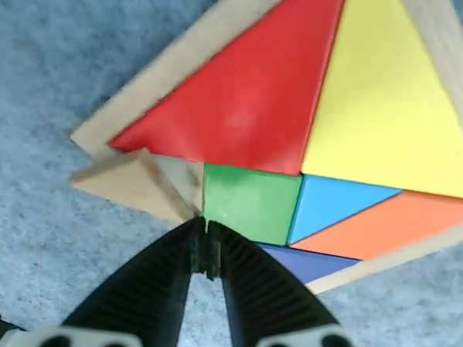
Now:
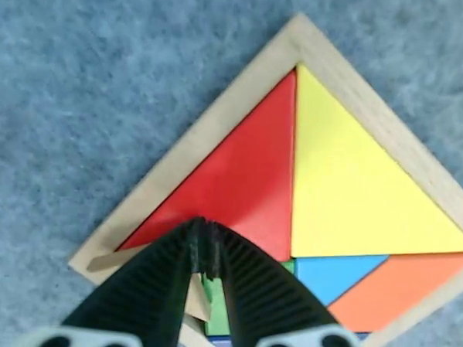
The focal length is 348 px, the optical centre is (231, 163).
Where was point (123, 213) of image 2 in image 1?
[130, 91]
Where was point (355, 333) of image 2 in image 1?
[345, 257]
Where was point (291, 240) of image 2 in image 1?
[304, 155]
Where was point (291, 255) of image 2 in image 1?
[301, 171]
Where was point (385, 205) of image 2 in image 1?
[416, 136]
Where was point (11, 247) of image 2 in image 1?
[13, 108]
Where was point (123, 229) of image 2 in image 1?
[128, 108]
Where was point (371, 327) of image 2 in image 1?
[363, 255]
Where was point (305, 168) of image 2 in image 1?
[339, 76]
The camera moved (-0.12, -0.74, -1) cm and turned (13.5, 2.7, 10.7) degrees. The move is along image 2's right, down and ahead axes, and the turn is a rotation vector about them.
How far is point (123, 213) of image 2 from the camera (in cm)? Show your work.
In image 1: (130, 91)
Lens distortion: small
Corrected for the turn = (130, 91) rotated by (-13.5, -2.7, -10.7) degrees = (110, 195)
Shift in y = 195 - 213 = -18 px
Pixels from centre = 195 - 163 = 32 px
Depth = (focal length · move down - pixels from centre · move ahead) / shift = (348 · (-0.74) - 32 · (-1)) / (-18) = (-257.52 - (-32)) / (-18) = -225.52 / (-18) = 12.5 cm
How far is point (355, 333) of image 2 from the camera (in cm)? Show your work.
In image 1: (345, 257)
Lens distortion: small
Corrected for the turn = (345, 257) rotated by (-13.5, -2.7, -10.7) degrees = (361, 326)
Shift in y = 326 - 333 = -7 px, too small to triangulate
Depth by eye ≈ 14.2 cm
